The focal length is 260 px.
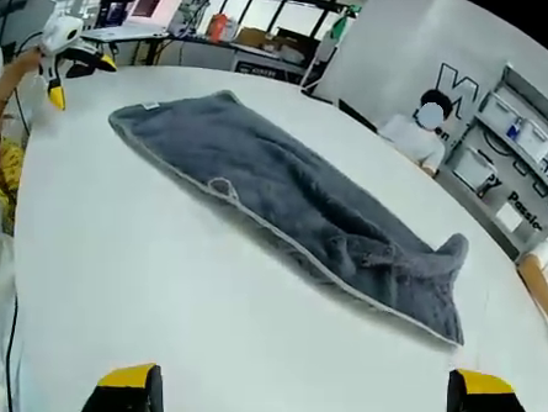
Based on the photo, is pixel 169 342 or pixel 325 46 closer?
pixel 169 342

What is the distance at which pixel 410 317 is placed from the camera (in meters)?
0.26

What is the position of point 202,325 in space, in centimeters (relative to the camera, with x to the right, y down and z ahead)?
(-6.1, 9.5, 19.1)

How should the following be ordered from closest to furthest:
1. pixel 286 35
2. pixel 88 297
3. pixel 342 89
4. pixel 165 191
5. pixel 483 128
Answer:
pixel 88 297, pixel 165 191, pixel 483 128, pixel 342 89, pixel 286 35

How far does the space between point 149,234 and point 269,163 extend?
9.30 inches

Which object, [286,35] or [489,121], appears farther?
[286,35]

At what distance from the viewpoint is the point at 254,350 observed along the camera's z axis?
0.615ft

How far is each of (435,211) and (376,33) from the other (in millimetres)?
2776

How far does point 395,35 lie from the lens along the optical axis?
2.25 metres

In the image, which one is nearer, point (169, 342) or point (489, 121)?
point (169, 342)

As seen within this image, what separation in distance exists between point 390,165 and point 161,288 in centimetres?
76.3

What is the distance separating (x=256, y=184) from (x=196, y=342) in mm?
231

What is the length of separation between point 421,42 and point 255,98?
2.62m

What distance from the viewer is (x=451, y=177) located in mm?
1736

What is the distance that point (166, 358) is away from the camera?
158 millimetres

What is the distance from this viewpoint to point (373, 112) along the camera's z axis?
2.70 m

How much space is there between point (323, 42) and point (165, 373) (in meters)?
2.92

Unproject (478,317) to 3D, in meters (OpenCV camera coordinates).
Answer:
(0.364, 0.187, 0.324)

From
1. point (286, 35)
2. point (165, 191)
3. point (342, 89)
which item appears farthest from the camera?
point (286, 35)

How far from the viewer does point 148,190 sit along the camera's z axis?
293 millimetres

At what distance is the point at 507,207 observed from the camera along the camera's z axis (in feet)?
5.11

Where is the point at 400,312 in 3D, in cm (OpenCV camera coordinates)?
(14.9, 12.3, 26.1)

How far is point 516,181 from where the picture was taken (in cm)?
185.1
